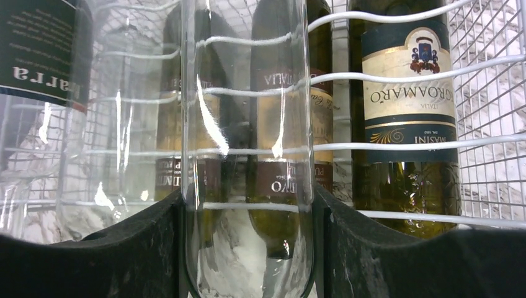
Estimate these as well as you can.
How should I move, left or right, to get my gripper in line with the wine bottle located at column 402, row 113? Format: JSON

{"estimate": "right"}

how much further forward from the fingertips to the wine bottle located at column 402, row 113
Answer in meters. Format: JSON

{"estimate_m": 0.054}

